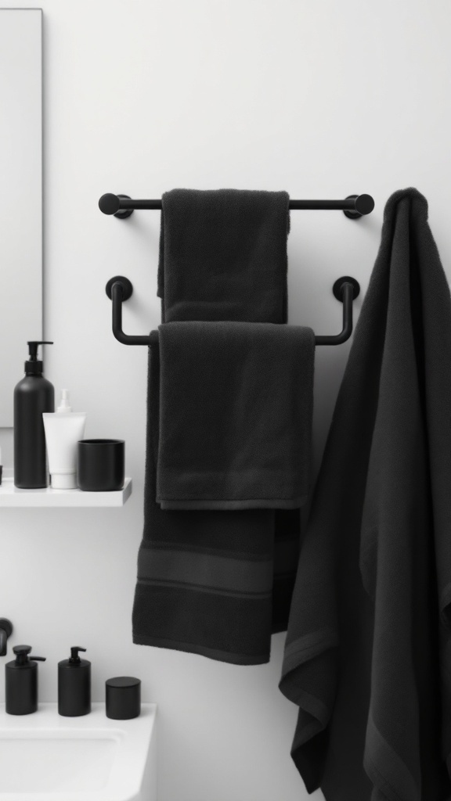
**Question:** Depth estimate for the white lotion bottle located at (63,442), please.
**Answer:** Approximately 5.6 ft.

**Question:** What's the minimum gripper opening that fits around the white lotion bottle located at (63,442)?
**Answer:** Approximately 0.2 ft.

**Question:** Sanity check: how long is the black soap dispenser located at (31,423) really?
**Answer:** Approximately 0.7 ft.

